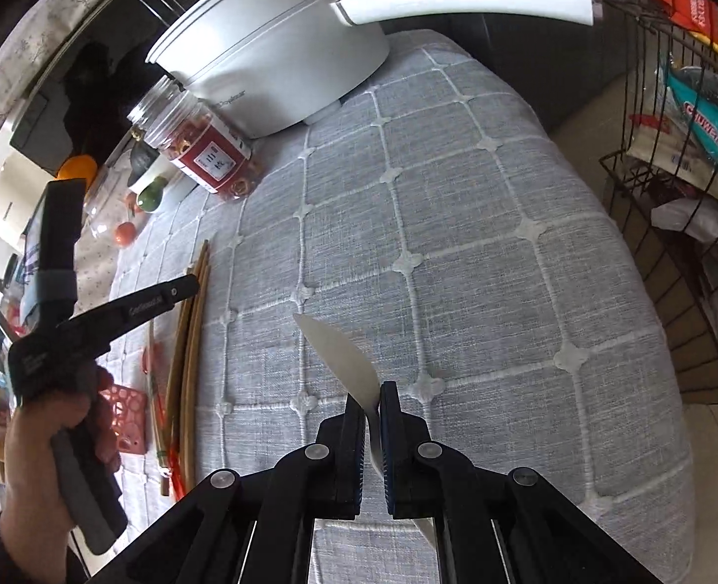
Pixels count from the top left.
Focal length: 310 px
Prompt: Please compare the chopsticks seen at (192, 342) and the white spoon seen at (342, 354) and say which is nearer to the camera.
A: the chopsticks
B: the white spoon
Response: B

Prompt: In this picture, how far from the camera is the spot at pixel (376, 53)?
A: 4 inches
B: 10 inches
Response: B

Prompt: Would you say the spot at pixel (227, 408) sits under 4.8 inches away from the camera?
A: Yes
B: No
Response: B

Prompt: Which of the two, the spot at pixel (125, 252) or the spot at pixel (306, 249), is further from the camera?
A: the spot at pixel (306, 249)
B: the spot at pixel (125, 252)
Response: B

Prompt: Please report the distance between the lens and the spot at pixel (414, 228).
A: 7 inches
B: 5 inches
Response: A

Prompt: Give the 3D distance separating the chopsticks seen at (192, 342) and the white spoon seen at (342, 354).
A: 6 inches
B: 26 inches
C: 13 inches
D: 3 inches
Response: A

Prompt: Tell me the distance from the viewpoint to the spot at pixel (283, 333).
A: 8 inches
B: 4 inches
Response: A

Prompt: depth of the spot at pixel (361, 366)
A: 3 inches
B: 5 inches
C: 9 inches
D: 2 inches
Response: B

